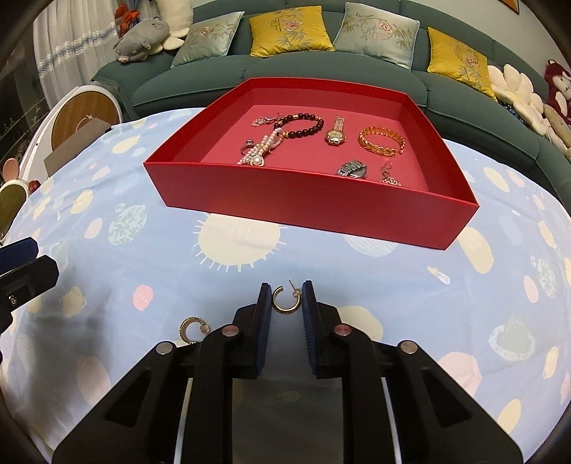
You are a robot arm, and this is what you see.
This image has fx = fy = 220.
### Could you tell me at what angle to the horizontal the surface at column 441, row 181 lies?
about 89°

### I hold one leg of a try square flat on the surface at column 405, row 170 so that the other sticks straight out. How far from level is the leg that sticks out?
about 89°

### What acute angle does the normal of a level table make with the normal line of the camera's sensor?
about 37°

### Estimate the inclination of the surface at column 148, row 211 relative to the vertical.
about 90°

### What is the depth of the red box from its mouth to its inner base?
about 1.9 inches

